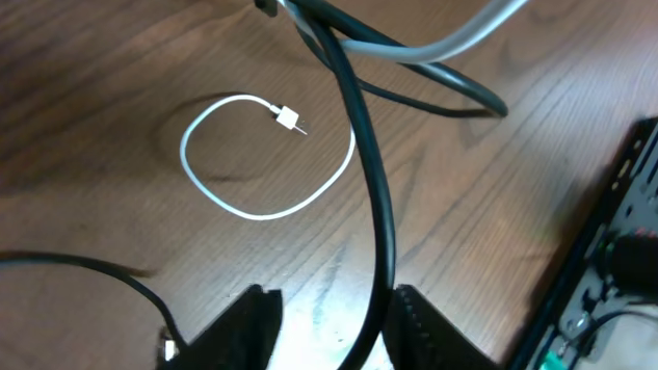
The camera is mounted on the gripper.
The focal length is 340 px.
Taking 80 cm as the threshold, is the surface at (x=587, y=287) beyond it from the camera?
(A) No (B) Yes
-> A
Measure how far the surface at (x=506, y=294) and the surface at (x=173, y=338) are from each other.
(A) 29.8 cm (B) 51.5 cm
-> A
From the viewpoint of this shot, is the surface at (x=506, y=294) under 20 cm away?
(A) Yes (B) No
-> B
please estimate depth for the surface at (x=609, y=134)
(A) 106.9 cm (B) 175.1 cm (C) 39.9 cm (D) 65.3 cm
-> C
